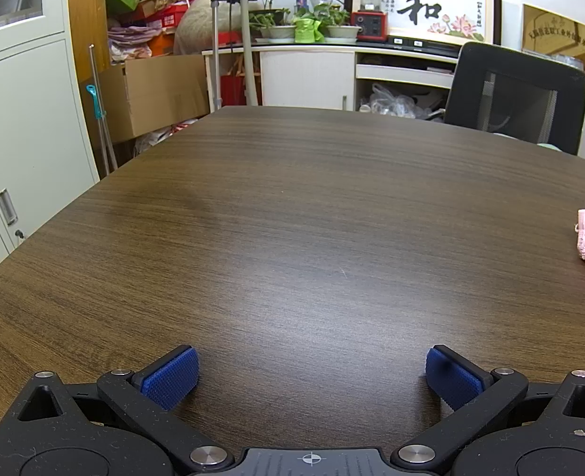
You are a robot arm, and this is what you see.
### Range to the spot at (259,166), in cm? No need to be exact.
That's 33 centimetres.

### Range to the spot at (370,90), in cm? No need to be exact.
That's 138 centimetres.

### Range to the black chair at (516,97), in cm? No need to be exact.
That's 82 centimetres.

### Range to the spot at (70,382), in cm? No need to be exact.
That's 13 centimetres.

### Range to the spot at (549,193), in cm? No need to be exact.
That's 28 centimetres.

